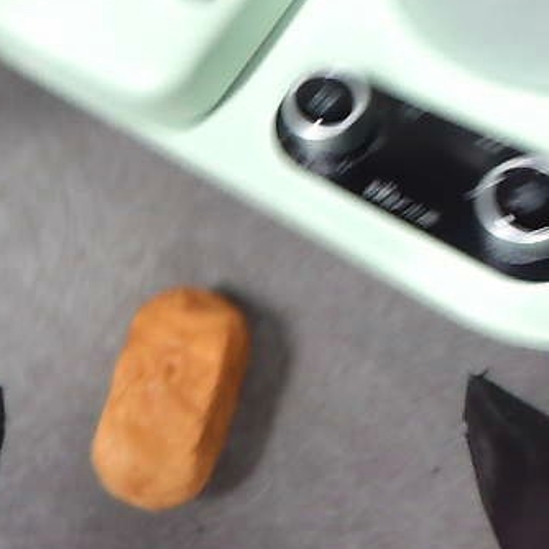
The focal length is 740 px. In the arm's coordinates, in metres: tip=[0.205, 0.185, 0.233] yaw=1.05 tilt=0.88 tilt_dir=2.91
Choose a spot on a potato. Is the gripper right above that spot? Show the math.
Potato: at (184, 352)
Spot straight below the gripper: (397, 520)
Offset right in the picture ~ -0.073 m
Offset up in the picture ~ 0.059 m
Picture right, in the arm's axes = (cos(yaw), sin(yaw)) = (cos(1.05), sin(1.05)) = (0.498, 0.867)
Picture up, in the arm's axes = (-sin(yaw), cos(yaw)) = (-0.867, 0.498)
Move = offset right * picture right + offset up * picture up = -0.073 * (0.498, 0.867) + 0.059 * (-0.867, 0.498) = (-0.088, -0.034) m
Target = tip + move = (0.205, 0.185) + (-0.088, -0.034) = (0.117, 0.151) m
Distance to move = sqrt((-0.088)**2 + (-0.034)**2) = 0.094 m
Lined up (within 0.02 m)? 0.094 >= 0.02, so no
